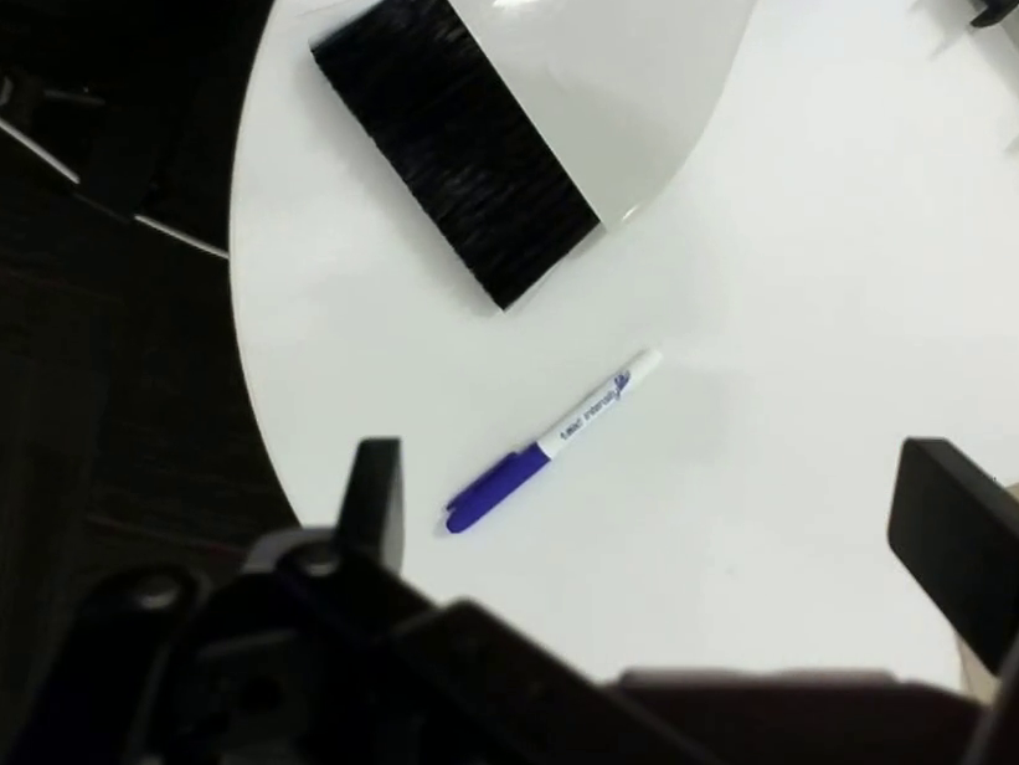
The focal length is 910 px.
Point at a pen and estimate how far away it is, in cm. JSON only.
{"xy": [524, 462], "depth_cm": 45.0}
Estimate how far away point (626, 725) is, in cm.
7.8
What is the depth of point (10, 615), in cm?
126.0
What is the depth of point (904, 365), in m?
0.460
